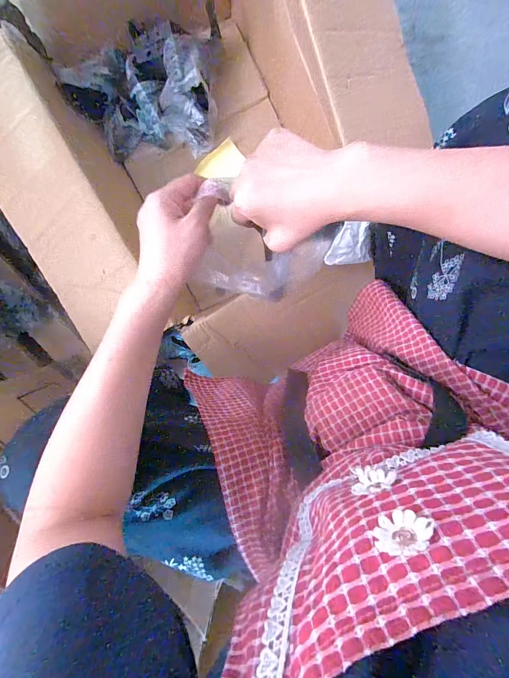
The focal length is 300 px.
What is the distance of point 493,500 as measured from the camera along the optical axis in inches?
5.85

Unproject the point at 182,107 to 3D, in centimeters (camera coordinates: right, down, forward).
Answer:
(-14.4, -46.2, 60.3)

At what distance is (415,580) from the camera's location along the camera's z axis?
13.4 centimetres

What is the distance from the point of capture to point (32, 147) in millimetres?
483

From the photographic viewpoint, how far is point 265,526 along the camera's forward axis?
0.328m

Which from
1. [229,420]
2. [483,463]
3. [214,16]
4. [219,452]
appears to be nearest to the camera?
[483,463]

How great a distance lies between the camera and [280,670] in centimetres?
14.0

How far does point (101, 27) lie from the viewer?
549mm

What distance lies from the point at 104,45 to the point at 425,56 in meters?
0.697

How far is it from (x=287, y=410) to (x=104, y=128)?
2.195 feet

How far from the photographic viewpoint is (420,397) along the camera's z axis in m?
0.319

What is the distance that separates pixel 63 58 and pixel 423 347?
2.502 ft

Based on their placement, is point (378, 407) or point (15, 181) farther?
point (15, 181)

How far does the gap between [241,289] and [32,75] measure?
0.580 metres

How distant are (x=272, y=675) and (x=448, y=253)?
336mm

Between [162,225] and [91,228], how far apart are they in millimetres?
314

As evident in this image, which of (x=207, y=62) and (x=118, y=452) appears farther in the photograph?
(x=207, y=62)

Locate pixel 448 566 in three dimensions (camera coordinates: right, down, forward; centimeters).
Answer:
(8.5, 10.0, 13.3)

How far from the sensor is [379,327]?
41.6 cm

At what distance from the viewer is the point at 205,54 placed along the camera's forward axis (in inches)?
24.61

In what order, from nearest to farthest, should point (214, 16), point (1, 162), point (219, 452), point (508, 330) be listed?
point (508, 330)
point (219, 452)
point (1, 162)
point (214, 16)

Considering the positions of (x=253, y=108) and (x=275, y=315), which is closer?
(x=275, y=315)

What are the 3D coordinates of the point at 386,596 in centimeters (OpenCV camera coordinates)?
(5.9, 11.5, 13.5)
